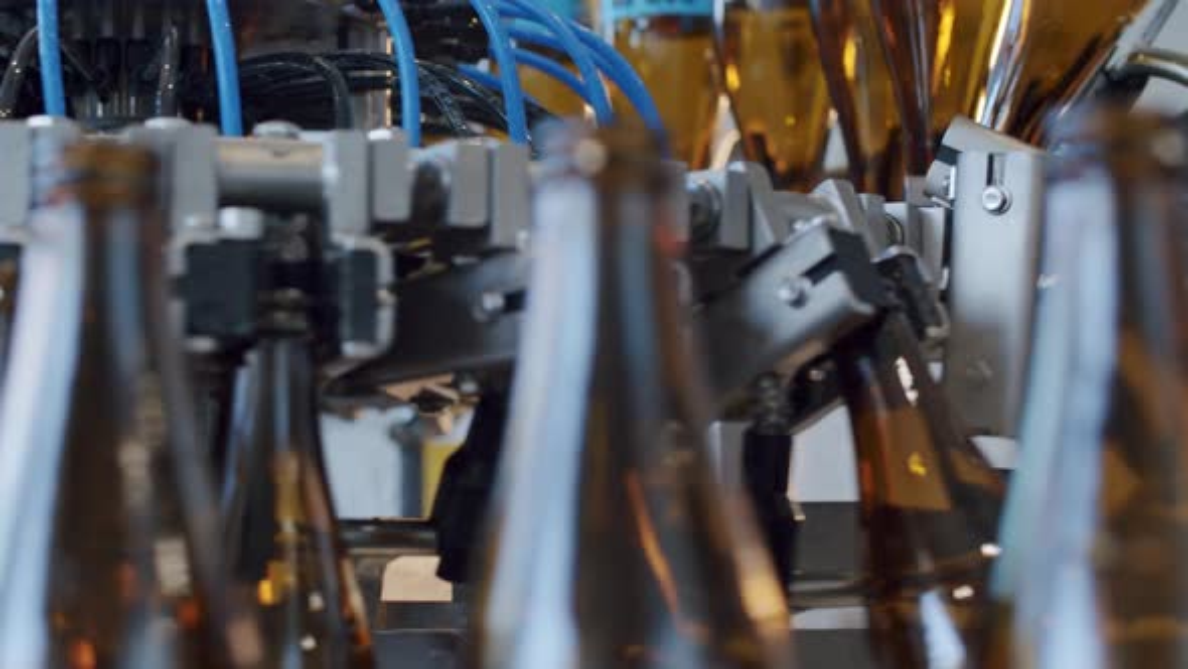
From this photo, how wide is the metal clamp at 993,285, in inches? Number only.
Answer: 1.0
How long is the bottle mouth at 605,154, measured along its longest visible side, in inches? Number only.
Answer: 1.1
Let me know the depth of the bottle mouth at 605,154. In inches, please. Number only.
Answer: 26.6
